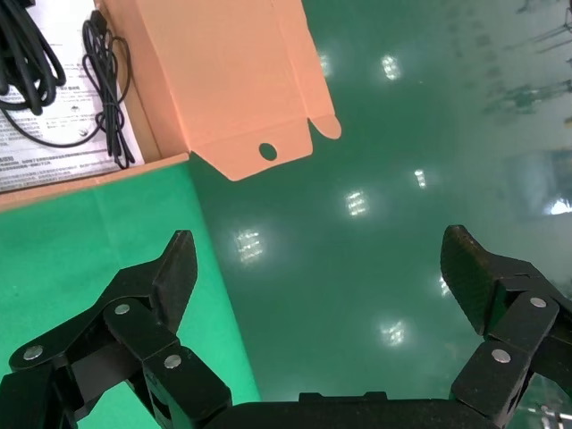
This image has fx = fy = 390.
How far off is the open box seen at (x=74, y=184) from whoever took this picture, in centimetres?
32.6cm
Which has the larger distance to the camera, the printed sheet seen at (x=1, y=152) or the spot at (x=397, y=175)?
the spot at (x=397, y=175)
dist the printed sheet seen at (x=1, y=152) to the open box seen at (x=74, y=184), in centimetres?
6.3cm
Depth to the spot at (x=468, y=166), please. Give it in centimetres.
104.5cm
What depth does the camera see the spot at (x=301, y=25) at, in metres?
0.485m
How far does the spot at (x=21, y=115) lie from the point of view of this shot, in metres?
0.333m
